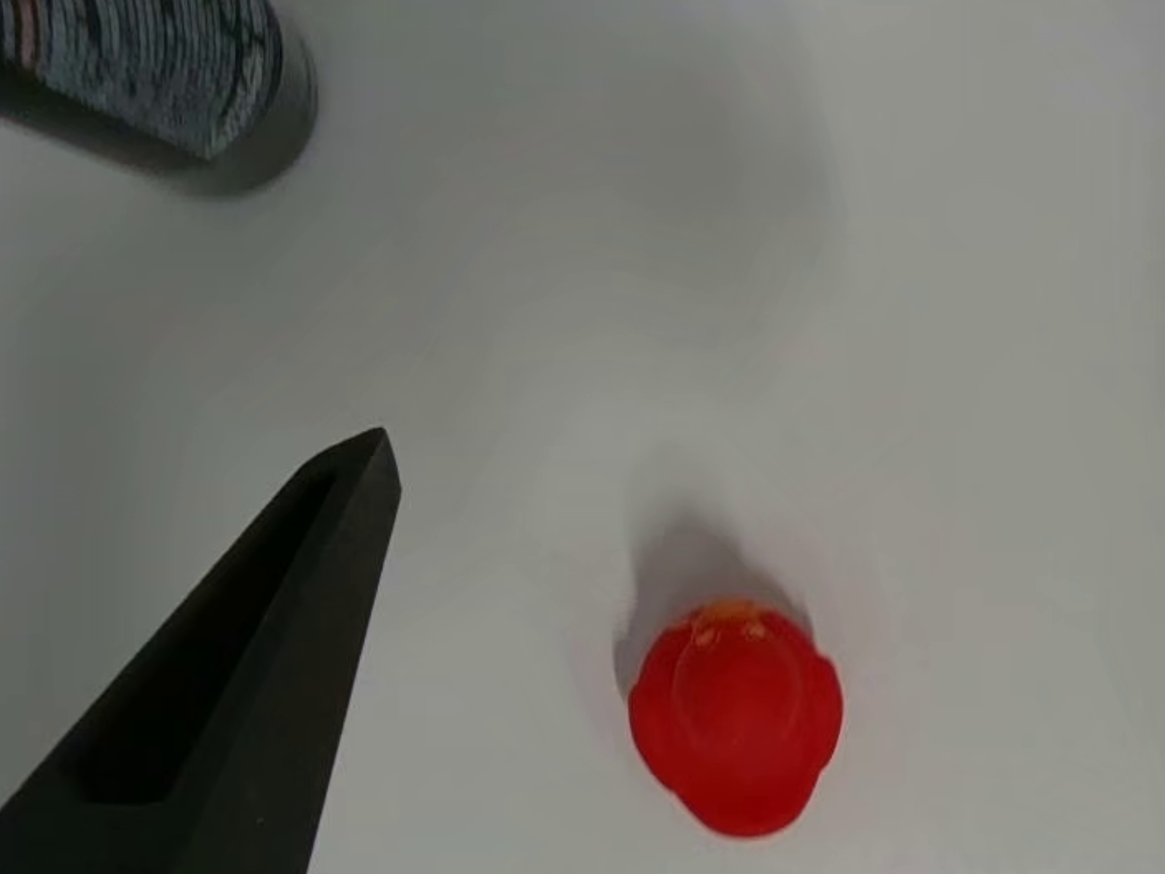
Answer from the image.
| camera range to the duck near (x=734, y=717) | 21.3 centimetres. |
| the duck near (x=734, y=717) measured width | 4.8 centimetres. |
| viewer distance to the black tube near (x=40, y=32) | 14.3 centimetres. |
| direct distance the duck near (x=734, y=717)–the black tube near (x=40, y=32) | 15.8 centimetres. |
